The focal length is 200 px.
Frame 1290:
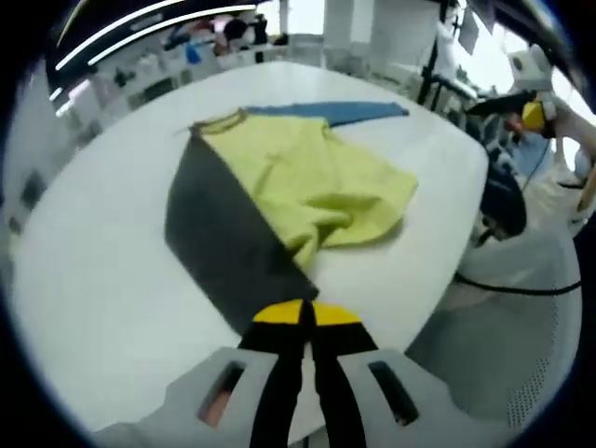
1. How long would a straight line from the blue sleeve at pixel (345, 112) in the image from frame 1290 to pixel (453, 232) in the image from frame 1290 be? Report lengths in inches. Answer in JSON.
{"value_in": 13.9}
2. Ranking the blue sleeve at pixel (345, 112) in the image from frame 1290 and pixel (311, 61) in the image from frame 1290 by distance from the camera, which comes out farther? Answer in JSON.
{"value": "pixel (311, 61) in the image from frame 1290"}
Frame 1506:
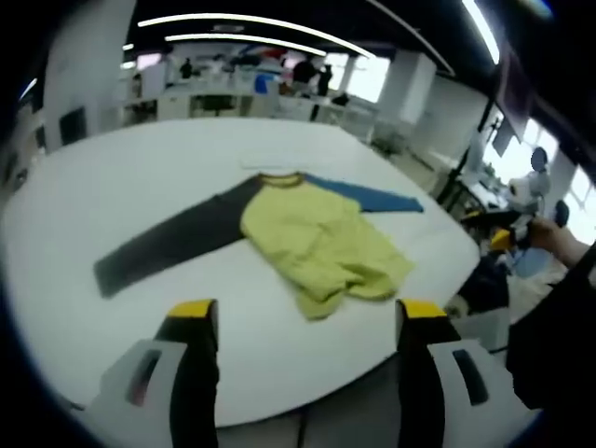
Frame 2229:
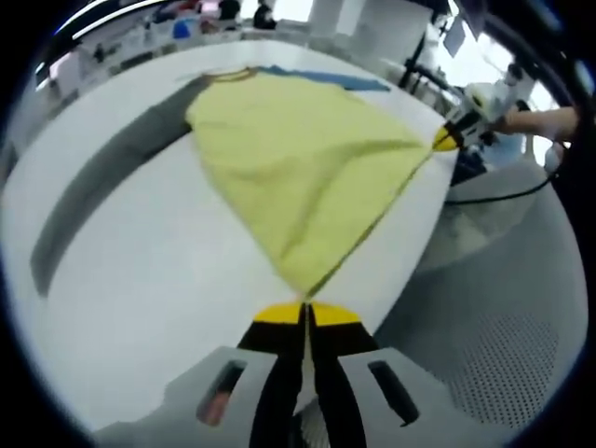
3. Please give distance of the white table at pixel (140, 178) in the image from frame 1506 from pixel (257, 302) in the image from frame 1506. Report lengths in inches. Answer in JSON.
{"value_in": 18.9}
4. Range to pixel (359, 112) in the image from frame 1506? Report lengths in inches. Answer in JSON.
{"value_in": 92.4}
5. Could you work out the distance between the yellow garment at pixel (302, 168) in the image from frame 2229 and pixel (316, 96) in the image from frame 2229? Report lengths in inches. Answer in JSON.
{"value_in": 8.6}
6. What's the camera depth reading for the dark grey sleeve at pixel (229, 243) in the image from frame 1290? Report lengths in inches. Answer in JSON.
{"value_in": 7.2}
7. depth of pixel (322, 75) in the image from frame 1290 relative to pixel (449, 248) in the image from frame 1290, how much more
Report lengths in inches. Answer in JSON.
{"value_in": 18.2}
